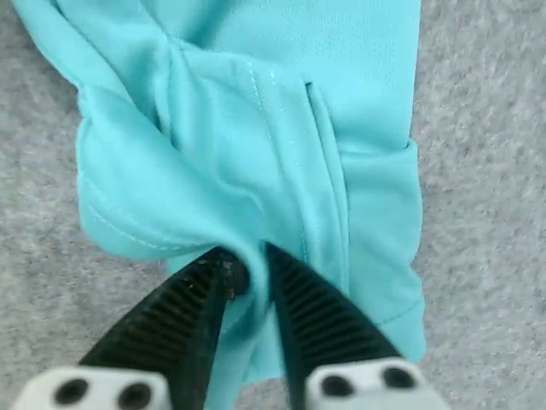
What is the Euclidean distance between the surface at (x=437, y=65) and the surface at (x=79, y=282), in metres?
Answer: 0.180 metres
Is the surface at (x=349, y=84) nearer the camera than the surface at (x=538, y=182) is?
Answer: yes
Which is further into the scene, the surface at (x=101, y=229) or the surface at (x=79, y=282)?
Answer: the surface at (x=79, y=282)
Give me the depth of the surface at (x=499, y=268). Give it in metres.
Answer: 0.214 metres
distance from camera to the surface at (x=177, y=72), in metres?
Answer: 0.135 metres
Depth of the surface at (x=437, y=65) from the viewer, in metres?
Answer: 0.161 metres
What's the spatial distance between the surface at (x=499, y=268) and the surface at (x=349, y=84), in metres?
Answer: 0.143 metres
